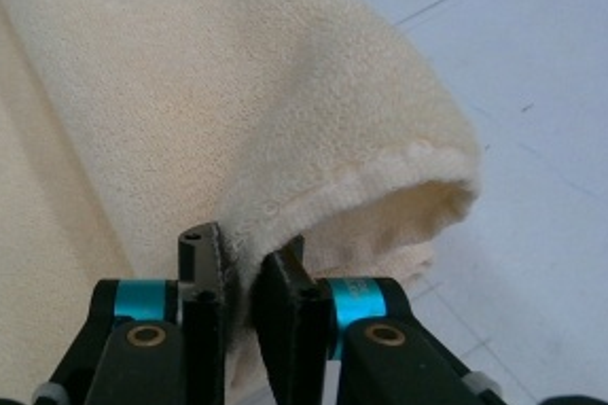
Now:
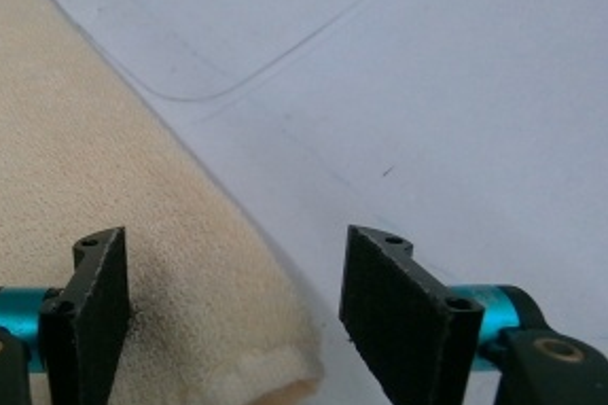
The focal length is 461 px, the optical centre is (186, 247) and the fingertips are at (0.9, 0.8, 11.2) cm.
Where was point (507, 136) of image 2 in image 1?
out of view
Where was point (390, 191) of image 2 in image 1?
[530, 124]
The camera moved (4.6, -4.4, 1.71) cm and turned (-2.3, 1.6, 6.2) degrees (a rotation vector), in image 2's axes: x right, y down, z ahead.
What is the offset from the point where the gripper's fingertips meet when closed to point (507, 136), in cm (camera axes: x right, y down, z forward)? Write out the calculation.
Same point in image 1: out of view, so can't triangulate
Depth: about 14.3 cm
Right of the camera: about 10.1 cm
Down from the camera: about -3.5 cm
Offset = (right, down, depth) - fingertips = (10.1, -3.5, 14.3) - (0.9, 0.8, 11.2) = (9.2, -4.3, 3.1) cm
Would closing now pinch that exact spot? no
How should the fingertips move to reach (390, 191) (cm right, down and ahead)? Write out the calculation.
Same point in image 1: (530, 124)
Lens distortion: small
With the camera's turn undone = (530, 124) rotated by (2.3, -1.6, -6.2) degrees = (499, 71)
Shift in y = 71 - 191 = -120 px
Pixels from centre = 71 - 247 = -176 px
Depth = (focal length * move down - pixels from centre * move ahead) / shift = (461 * (-4.4) - (-176) * 1.71) / (-120) = (-2028.4 - (-300.96)) / (-120) = -1727.44 / (-120) = 14.4 cm
Right of the camera = (x - centre x) * depth / focal length = (390 - 186) * 14.4 / 461 = 6.4 cm
Down from the camera = (y - centre y) * depth / focal length = (191 - 247) * 14.4 / 461 = -1.7 cm
Offset = (right, down, depth) - fingertips = (6.4, -1.7, 14.4) - (0.9, 0.8, 11.2) = (5.5, -2.5, 3.2) cm
Would closing now pinch that exact spot? no
